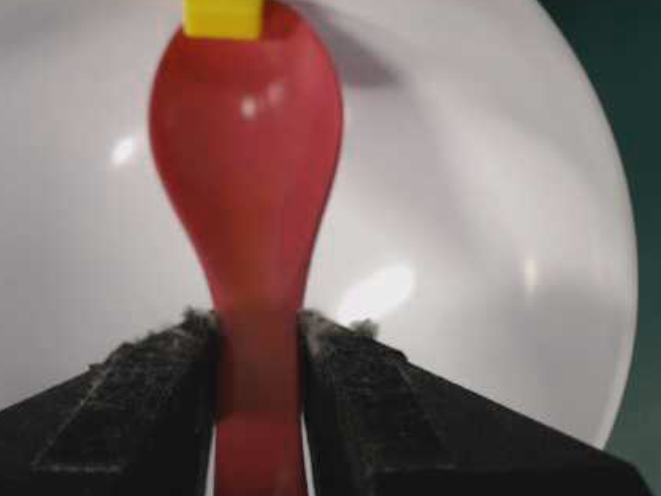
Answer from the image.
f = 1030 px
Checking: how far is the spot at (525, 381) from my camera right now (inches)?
Maybe 7.7 in.

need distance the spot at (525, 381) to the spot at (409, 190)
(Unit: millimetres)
~50 mm

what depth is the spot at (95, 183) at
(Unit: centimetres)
I'd estimate 23.2 cm.

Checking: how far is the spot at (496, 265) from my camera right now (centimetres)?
Approximately 20.7 cm.

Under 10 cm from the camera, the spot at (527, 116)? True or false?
False.

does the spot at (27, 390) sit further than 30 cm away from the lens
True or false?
False.

